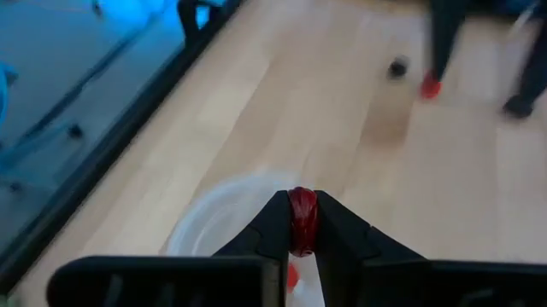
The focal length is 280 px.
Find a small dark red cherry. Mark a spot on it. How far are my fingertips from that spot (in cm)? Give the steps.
Where the fingertips would meet: at (301, 204), depth ≈ 11.0 cm
Small dark red cherry: at (302, 220), depth ≈ 9.5 cm
Ahead = object depth - fingertip depth = 9.5 - 11.0 = -1.5 cm
Right of the fingertips ≈ -0.1 cm
Down from the fingertips ≈ 0.3 cm
Distance = √(ahead² + right² + down²) = √((-1.5)² + (-0.1)² + 0.3²) = 1.5 cm
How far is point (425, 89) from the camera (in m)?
0.342
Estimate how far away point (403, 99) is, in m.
0.339
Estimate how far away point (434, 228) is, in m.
0.253
